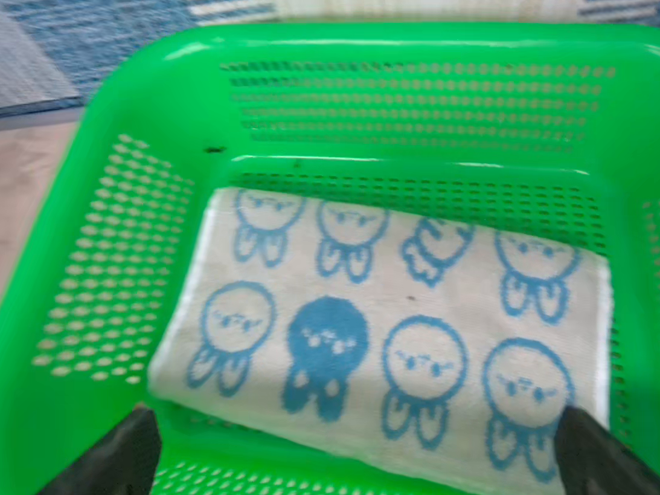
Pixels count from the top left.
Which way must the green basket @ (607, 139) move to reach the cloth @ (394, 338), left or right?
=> Left.
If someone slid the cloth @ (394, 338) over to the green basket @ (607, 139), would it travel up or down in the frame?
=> Up.
